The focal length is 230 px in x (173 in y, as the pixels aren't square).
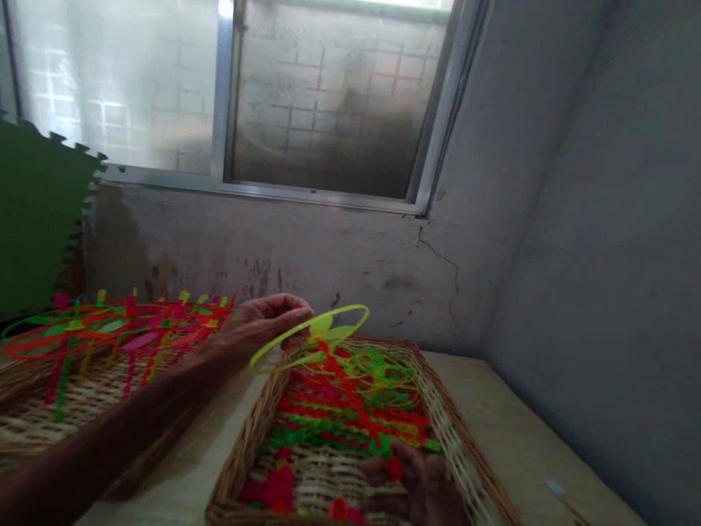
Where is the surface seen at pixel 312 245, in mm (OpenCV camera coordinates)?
(-114, -68, 678)

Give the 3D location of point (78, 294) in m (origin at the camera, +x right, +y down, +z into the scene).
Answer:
(-0.930, 0.145, 0.741)

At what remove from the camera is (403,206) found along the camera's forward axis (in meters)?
0.72

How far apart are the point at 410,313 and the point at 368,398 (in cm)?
36.7

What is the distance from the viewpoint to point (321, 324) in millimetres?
228

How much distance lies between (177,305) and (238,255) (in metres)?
0.25

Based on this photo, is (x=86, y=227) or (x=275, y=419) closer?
(x=275, y=419)

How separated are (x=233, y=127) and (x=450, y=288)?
94.7 centimetres

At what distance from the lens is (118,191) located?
2.027 ft

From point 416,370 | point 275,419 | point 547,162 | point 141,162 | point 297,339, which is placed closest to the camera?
point 297,339

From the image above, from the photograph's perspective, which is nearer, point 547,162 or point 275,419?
point 275,419

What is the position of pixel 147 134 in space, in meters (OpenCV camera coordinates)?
(-0.620, -0.520, 0.668)

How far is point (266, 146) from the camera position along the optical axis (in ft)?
2.40

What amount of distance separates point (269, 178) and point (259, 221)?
9.64 inches

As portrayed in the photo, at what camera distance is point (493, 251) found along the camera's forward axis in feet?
2.24

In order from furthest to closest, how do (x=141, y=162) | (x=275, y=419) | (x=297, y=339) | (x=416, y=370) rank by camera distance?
(x=141, y=162) → (x=416, y=370) → (x=275, y=419) → (x=297, y=339)

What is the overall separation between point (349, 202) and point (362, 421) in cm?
66.3

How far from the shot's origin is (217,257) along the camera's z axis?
2.252 ft

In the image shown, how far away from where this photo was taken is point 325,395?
1.424 feet

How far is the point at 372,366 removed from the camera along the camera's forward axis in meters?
0.51

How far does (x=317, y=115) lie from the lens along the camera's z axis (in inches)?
27.90

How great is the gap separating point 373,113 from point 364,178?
0.25 meters
